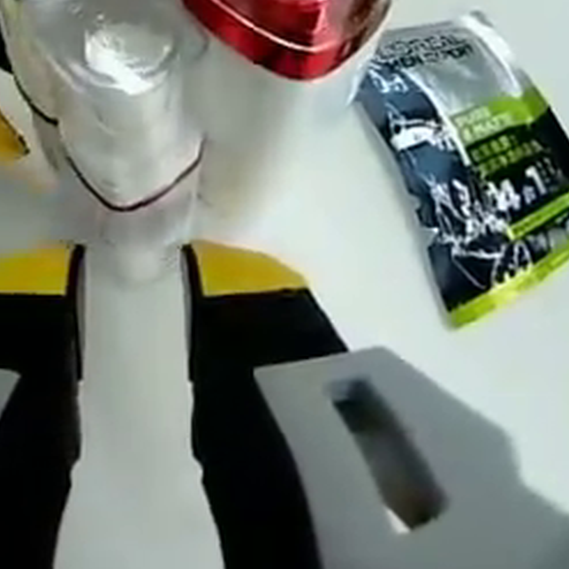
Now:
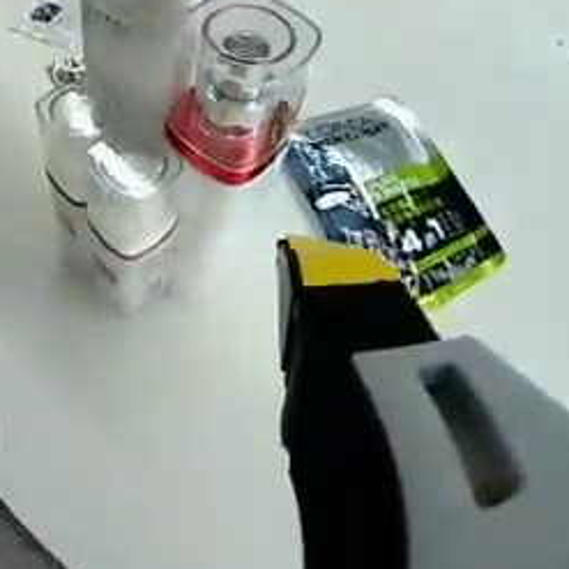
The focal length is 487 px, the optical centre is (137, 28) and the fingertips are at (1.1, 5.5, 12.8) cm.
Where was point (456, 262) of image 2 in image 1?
[557, 226]
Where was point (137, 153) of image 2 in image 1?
[132, 27]
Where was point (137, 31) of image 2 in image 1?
out of view
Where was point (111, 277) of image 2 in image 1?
[107, 234]
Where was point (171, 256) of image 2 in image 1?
[194, 202]
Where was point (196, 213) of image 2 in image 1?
[235, 133]
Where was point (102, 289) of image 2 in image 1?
[103, 247]
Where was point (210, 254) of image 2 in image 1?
[261, 192]
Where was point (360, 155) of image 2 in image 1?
[444, 82]
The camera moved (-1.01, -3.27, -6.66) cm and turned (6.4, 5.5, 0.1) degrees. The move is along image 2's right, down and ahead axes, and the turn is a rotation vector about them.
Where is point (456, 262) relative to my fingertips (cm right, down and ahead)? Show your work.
Match in image 1: (557, 226)
Lens distortion: too large to triangulate
Estimated depth ≈ 22.5 cm
Right of the camera ≈ 19.6 cm
Down from the camera ≈ 14.4 cm
Offset = (right, down, depth) − fingertips = (19.6, 14.4, 22.5) − (1.1, 5.5, 12.8) = (18.5, 8.9, 9.7) cm
Would the fingertips close on that exact spot? no
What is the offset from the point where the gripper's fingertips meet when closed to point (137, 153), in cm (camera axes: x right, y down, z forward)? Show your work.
Match in image 1: (132, 27)
Lens distortion: small
With the camera's turn undone = (132, 27) rotated by (-6.4, -5.5, -0.1) degrees = (85, 82)
Shift in y = 82 − 153 = -71 px
Pixels from centre = 82 − 28 = 54 px
Depth = (focal length × move down − pixels from centre × move ahead) ÷ shift = (487 × (-3.27) − 54 × (-6.66)) ÷ (-71) = (-1592.49 − (-359.64)) ÷ (-71) = -1232.85 ÷ (-71) = 17.4 cm
Right of the camera = (x − centre x) × depth ÷ focal length = (137 − 137) × 17.4 ÷ 487 = 0.0 cm
Down from the camera = (y − centre y) × depth ÷ focal length = (153 − 28) × 17.4 ÷ 487 = 4.5 cm
Offset = (right, down, depth) − fingertips = (0.0, 4.5, 17.4) − (1.1, 5.5, 12.8) = (-1.1, -1.0, 4.6) cm
Would the fingertips close on that exact spot? no
